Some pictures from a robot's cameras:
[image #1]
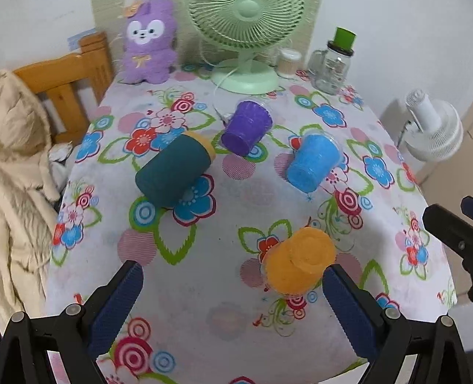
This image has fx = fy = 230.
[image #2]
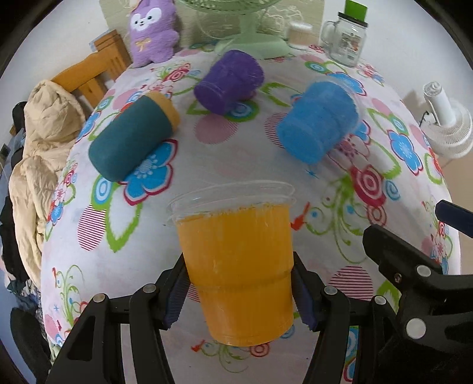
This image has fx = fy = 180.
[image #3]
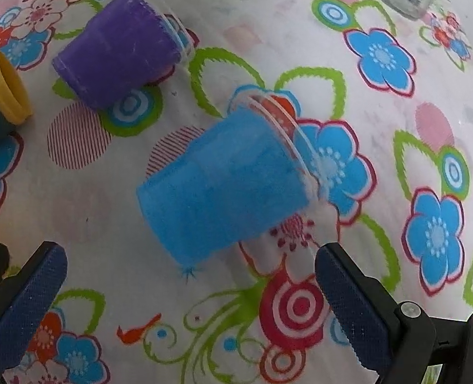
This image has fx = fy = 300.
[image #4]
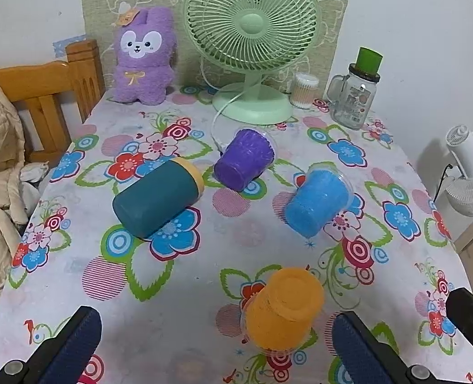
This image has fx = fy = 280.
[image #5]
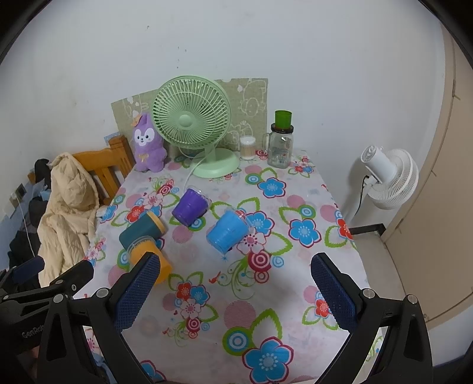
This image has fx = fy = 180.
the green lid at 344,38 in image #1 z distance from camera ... 407 mm
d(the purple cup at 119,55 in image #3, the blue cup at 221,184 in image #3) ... 104 mm
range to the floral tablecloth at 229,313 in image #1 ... 239 mm
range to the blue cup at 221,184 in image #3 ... 134 mm
